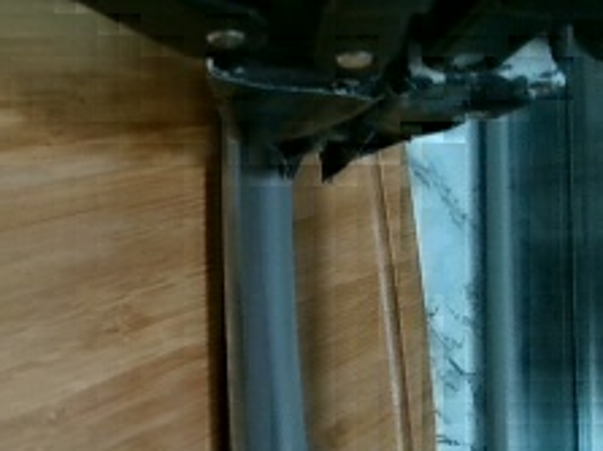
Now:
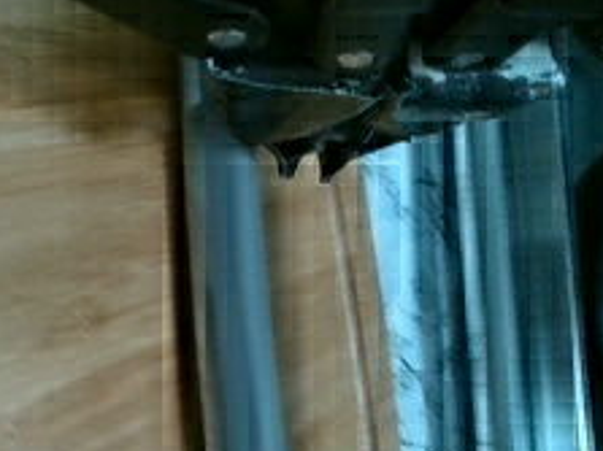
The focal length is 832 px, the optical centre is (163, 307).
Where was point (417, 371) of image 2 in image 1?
[466, 372]
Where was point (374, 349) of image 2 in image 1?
[414, 352]
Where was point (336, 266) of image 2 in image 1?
[377, 273]
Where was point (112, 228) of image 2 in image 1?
[154, 243]
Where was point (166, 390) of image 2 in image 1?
[198, 387]
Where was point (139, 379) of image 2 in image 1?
[173, 377]
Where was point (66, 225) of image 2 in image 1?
[111, 241]
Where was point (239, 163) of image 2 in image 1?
[272, 179]
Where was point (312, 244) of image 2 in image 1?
[353, 254]
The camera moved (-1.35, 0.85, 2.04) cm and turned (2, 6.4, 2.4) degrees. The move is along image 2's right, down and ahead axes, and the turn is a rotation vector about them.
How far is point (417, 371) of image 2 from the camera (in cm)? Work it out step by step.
In image 1: (466, 372)
Lens distortion: small
With the camera's turn undone = (466, 372) rotated by (-2, -6.4, -2.4) degrees = (368, 388)
Shift in x = 368 - 417 = -49 px
Pixels from centre = 368 - 163 = 205 px
Depth = (focal length × move right - pixels from centre × move ahead) / shift = (832 × (-1.35) - 205 × 2.04) / (-49) = (-1123.2 - 418.2) / (-49) = -1541.4 / (-49) = 31.5 cm
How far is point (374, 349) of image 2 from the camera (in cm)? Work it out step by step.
In image 1: (414, 352)
Lens distortion: small
With the camera's turn undone = (414, 352) rotated by (-2, -6.4, -2.4) degrees = (318, 371)
Shift in x = 318 - 374 = -56 px
Pixels from centre = 318 - 163 = 155 px
Depth = (focal length × move right - pixels from centre × move ahead) / shift = (832 × (-1.35) - 155 × 2.04) / (-56) = (-1123.2 - 316.2) / (-56) = -1439.4 / (-56) = 25.7 cm
